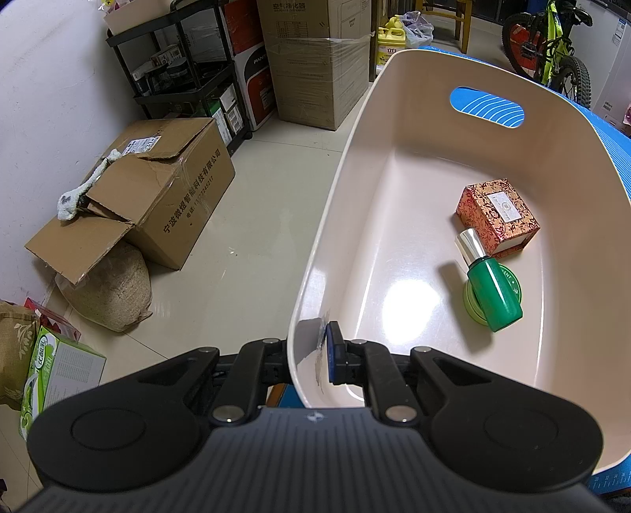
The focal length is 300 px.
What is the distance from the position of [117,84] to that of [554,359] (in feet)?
3.995

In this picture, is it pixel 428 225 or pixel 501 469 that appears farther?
pixel 428 225

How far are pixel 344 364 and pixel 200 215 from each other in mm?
810

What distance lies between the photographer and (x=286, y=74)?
0.874 m

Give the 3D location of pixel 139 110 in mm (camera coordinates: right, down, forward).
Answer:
(-648, -540, 837)

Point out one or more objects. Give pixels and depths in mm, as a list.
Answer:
- green bottle (491,288): 182 mm
- red patterned box (498,215): 212 mm
- beige plastic tub (339,190): 141 mm

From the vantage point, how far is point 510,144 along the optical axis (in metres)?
0.248

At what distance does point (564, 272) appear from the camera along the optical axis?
0.195 m

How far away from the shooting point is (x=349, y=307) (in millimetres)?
214

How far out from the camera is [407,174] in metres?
0.287

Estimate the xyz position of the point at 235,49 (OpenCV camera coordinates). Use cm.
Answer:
(-26.1, -66.9, 74.7)

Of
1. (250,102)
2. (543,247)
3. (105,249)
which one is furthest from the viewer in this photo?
(250,102)

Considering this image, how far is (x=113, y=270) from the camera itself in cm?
62.2

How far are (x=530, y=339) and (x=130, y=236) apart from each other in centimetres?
82.7

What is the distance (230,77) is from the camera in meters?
0.835

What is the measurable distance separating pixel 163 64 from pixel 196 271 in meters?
0.693

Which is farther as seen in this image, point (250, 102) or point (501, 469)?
point (250, 102)

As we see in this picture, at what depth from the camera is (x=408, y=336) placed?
0.210 m
